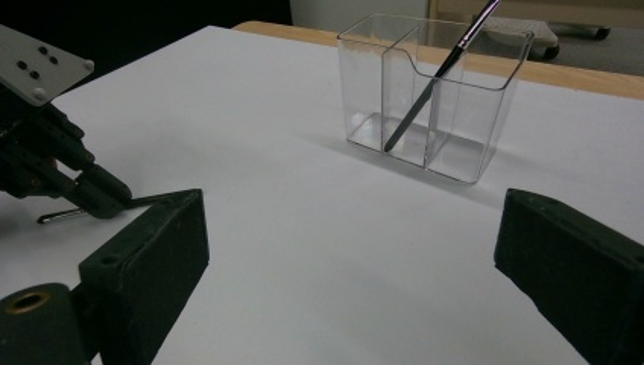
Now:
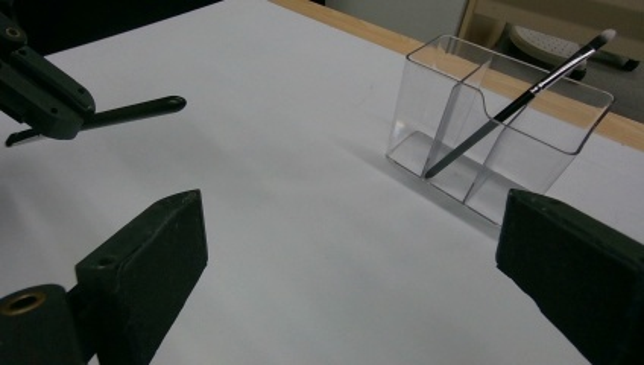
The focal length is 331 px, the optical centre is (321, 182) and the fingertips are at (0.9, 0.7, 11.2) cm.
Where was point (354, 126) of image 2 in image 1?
[315, 121]
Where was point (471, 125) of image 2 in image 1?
[410, 89]
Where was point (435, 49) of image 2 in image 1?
[365, 26]
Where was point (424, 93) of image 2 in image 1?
[361, 68]
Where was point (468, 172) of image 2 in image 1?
[421, 136]
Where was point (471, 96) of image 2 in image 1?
[401, 59]
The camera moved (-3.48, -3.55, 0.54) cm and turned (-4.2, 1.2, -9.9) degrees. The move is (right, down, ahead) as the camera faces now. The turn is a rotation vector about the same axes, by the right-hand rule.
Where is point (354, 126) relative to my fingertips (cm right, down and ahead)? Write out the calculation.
Same point in image 1: (315, 121)
Lens distortion: small
With the camera's turn undone = (315, 121) rotated by (4.2, -1.2, 9.9) degrees = (321, 95)
Parallax in x = 321 - 354 = -33 px
Pixels from centre = 321 - 321 = 0 px
Depth = (focal length · move right - pixels from centre · move ahead) / parallax = (331 · (-3.48) - 0 · 0.54) / (-33) = (-1151.88 - 0) / (-33) = -1151.88 / (-33) = 34.9 cm
Right of the camera = (x - centre x) · depth / focal length = (354 - 321) · 34.9 / 331 = 3.5 cm
Down from the camera = (y - centre y) · depth / focal length = (126 - 182) · 34.9 / 331 = -5.9 cm
From the fingertips = (right, down, depth) - fingertips = (3.5, -5.9, 34.9) - (0.9, 0.7, 11.2) = (2.6, -6.6, 23.7) cm
Is that point where the fingertips would close? no
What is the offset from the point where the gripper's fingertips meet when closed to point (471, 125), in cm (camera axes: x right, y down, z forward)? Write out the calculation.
Same point in image 1: (410, 89)
Lens distortion: small
With the camera's turn undone = (410, 89) rotated by (4.2, -1.2, 9.9) degrees = (421, 80)
Parallax in x = 421 - 471 = -50 px
Pixels from centre = 421 - 321 = 100 px
Depth = (focal length · move right - pixels from centre · move ahead) / parallax = (331 · (-3.48) - 100 · 0.54) / (-50) = (-1151.88 - 54) / (-50) = -1205.88 / (-50) = 24.1 cm
Right of the camera = (x - centre x) · depth / focal length = (471 - 321) · 24.1 / 331 = 10.9 cm
Down from the camera = (y - centre y) · depth / focal length = (125 - 182) · 24.1 / 331 = -4.2 cm
From the fingertips = (right, down, depth) - fingertips = (10.9, -4.2, 24.1) - (0.9, 0.7, 11.2) = (10.0, -4.9, 12.9) cm
Is that point where the fingertips would close? no
